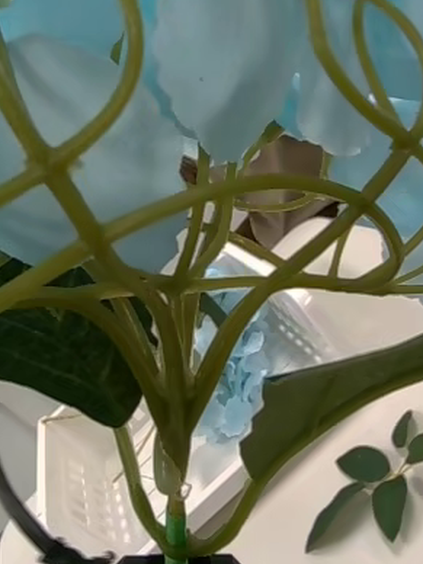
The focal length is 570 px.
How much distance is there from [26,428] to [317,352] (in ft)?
6.144

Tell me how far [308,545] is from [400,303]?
28.5 cm

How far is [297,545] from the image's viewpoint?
505 mm

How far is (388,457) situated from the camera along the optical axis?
0.508 meters

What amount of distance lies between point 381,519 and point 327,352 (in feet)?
0.607

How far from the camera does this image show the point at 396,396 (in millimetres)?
556

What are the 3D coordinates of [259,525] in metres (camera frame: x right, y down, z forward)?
(0.046, 0.234, 0.550)

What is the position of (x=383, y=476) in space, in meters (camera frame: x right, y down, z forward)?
(0.144, 0.165, 0.492)

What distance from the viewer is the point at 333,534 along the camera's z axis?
489mm

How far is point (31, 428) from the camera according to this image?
2.221 metres

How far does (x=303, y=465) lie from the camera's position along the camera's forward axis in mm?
569

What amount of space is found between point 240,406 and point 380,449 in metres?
0.175

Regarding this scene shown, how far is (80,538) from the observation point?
0.590 meters

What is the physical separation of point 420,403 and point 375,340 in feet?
0.373

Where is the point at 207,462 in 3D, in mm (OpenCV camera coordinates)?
(-6, 209, 657)

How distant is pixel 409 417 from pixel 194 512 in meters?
0.223

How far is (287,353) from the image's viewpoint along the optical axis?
2.297 feet

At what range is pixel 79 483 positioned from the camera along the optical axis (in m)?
0.689
